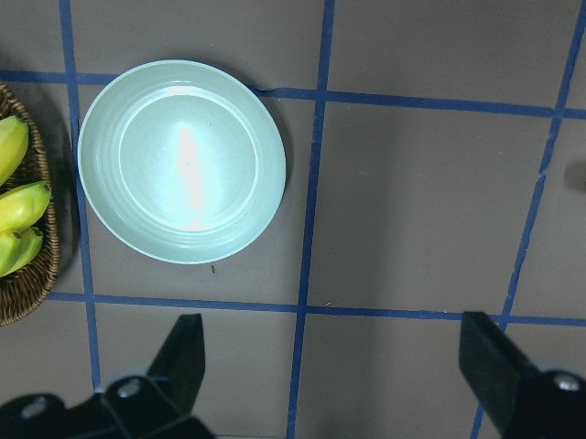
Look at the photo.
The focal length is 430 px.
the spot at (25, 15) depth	386 mm
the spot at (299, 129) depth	425 mm
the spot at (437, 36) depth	401 mm
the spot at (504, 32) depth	402 mm
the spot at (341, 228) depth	460 mm
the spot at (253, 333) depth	499 mm
